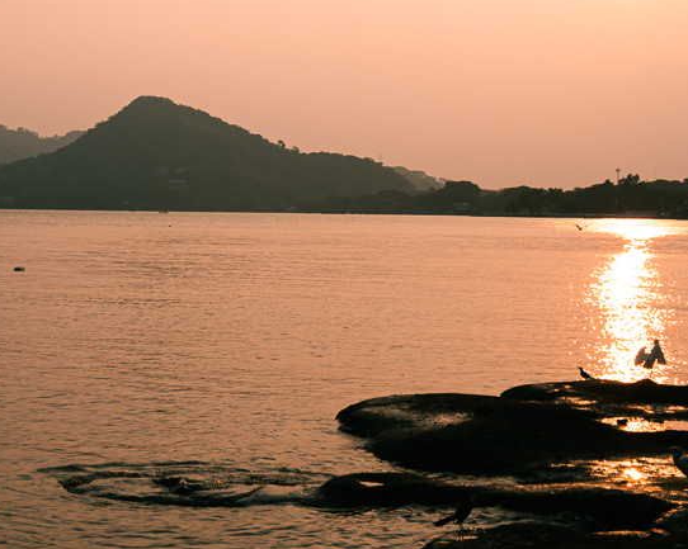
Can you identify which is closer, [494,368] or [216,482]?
[216,482]

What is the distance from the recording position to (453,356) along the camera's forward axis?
44616mm

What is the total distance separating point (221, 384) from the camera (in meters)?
35.9

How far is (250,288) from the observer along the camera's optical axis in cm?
7905

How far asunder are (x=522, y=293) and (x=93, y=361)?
45637 mm

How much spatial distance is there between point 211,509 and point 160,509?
38.7 inches

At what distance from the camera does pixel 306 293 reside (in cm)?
7458

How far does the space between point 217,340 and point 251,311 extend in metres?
13.8

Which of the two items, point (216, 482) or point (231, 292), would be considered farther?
point (231, 292)

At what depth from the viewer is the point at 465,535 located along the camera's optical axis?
59.0 ft

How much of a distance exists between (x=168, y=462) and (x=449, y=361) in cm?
2087

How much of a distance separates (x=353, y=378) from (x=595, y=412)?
10.8 metres

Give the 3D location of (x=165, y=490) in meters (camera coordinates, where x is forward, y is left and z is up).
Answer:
(21.46, 3.73, -4.46)

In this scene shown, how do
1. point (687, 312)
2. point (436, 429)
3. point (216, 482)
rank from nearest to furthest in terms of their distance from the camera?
point (216, 482)
point (436, 429)
point (687, 312)

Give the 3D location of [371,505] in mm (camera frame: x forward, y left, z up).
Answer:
(20702, -505, -4528)

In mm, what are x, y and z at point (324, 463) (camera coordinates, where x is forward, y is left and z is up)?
(24417, 497, -4401)

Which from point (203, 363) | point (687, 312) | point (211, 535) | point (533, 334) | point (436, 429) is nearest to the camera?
point (211, 535)

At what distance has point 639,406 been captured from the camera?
31674 millimetres

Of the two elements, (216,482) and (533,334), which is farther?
(533,334)

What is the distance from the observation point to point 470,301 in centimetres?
7182

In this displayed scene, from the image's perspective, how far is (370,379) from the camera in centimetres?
3771

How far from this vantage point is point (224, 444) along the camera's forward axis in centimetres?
2619

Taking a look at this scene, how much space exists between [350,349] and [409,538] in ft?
90.4
